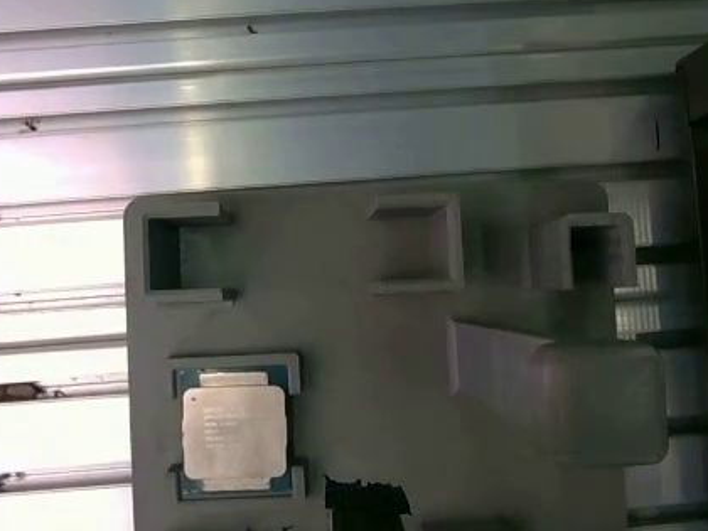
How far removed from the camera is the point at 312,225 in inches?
11.66

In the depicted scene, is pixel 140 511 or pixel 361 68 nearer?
pixel 140 511

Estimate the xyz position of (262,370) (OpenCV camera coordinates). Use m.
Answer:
(-0.039, 0.044, 0.281)

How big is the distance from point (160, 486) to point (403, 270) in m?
0.142

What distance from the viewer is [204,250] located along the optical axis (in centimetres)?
29.3

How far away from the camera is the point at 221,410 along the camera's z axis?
0.908 ft

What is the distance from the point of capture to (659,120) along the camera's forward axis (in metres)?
0.316

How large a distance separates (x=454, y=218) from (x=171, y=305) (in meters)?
0.128

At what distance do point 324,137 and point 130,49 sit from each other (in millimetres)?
97

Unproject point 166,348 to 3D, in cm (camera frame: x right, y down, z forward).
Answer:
(-8.2, 3.6, 29.0)

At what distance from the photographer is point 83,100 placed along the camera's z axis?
29.7 centimetres

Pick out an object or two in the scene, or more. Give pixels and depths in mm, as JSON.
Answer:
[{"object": "cpu", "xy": [236, 434], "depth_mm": 277}]

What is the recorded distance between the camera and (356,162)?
0.304 m

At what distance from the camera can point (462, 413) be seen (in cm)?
29.9

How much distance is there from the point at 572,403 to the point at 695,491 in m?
0.196

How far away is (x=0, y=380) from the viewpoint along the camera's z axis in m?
0.291
